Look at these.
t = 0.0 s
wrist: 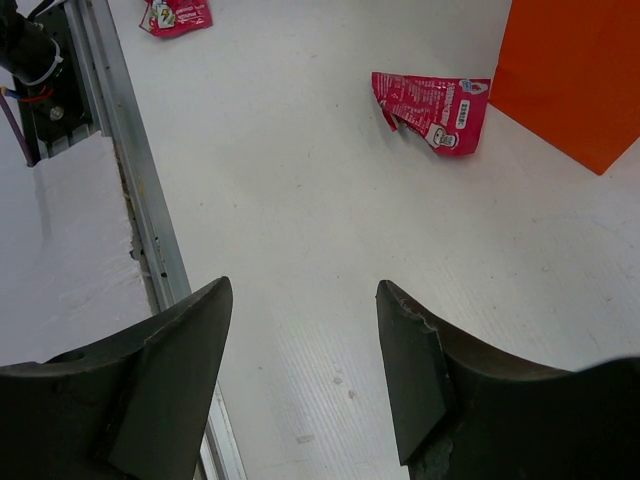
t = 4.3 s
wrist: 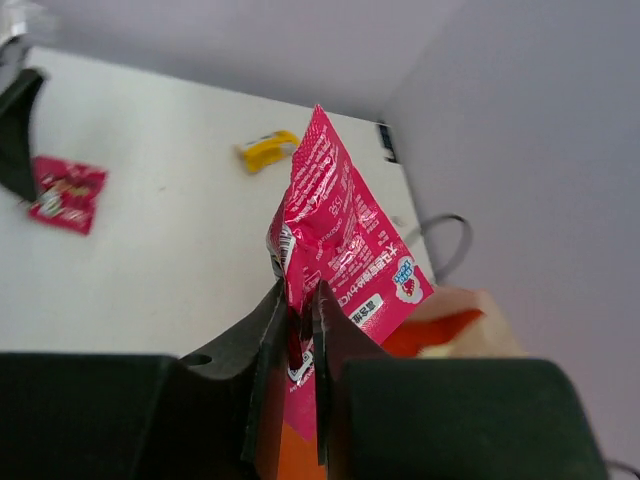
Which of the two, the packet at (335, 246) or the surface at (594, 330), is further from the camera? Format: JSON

{"result": "surface at (594, 330)"}

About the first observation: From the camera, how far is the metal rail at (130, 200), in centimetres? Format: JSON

{"result_cm": 42.3}

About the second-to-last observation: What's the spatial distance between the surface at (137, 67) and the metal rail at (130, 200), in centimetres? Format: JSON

{"result_cm": 16.9}

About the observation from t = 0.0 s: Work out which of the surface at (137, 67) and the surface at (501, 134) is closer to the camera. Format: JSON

{"result": "surface at (501, 134)"}

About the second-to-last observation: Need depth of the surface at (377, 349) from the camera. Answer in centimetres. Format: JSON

{"result_cm": 31.6}

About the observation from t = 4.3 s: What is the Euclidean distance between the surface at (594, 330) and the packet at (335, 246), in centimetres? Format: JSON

{"result_cm": 50.1}

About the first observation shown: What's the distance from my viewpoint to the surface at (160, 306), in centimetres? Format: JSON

{"result_cm": 38.0}

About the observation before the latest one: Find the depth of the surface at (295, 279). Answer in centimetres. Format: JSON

{"result_cm": 34.8}

